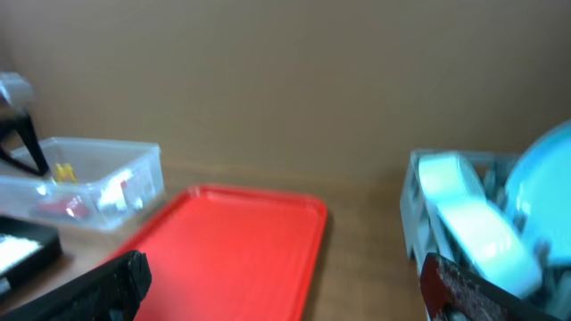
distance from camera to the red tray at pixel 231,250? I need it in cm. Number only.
45.2
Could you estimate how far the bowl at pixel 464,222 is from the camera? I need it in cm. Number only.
29.5
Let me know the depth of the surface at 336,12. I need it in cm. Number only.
52.5
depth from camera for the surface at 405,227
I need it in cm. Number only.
47.6
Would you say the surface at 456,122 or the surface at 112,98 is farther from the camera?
surface at 112,98
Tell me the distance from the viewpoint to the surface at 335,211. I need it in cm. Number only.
53.7
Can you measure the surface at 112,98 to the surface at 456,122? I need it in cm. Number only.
80.9
